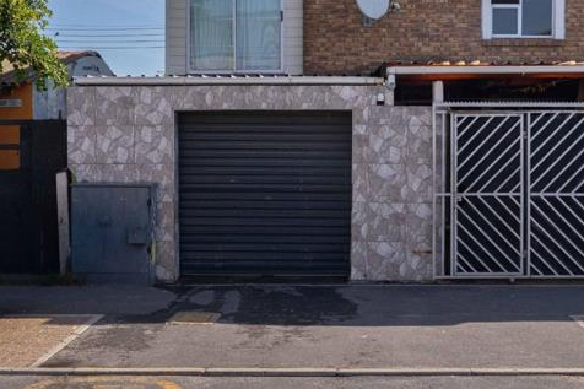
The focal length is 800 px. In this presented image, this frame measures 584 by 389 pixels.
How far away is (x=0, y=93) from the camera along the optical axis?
1850 cm

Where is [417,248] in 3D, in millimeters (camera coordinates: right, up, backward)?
(1805, -774, -11478)

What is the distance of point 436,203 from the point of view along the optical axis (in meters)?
11.4

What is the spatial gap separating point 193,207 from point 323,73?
168 inches

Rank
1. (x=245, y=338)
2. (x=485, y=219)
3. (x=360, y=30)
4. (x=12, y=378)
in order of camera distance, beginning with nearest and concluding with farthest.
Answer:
(x=12, y=378)
(x=245, y=338)
(x=485, y=219)
(x=360, y=30)

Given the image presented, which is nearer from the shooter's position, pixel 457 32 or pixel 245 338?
pixel 245 338

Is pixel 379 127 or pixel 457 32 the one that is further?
pixel 457 32

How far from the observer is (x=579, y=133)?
37.5 ft

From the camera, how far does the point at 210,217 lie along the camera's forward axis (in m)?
11.9

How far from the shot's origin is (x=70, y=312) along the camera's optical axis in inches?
384

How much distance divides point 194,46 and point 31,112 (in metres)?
5.67

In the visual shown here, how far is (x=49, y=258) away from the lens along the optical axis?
38.3ft

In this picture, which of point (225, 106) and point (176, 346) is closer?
point (176, 346)

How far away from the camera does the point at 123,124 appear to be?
11508mm

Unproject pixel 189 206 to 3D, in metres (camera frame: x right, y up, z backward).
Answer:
(-1.54, -0.18, -11.92)

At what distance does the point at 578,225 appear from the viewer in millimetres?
11445

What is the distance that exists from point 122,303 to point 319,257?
10.3 ft

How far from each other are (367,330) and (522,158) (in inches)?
159

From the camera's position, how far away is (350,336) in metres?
8.62

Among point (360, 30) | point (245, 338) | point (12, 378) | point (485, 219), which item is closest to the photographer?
point (12, 378)

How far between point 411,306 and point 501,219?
2.26 meters

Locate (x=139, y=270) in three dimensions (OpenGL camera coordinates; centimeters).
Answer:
(-217, -108, -1132)

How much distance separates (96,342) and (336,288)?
152 inches
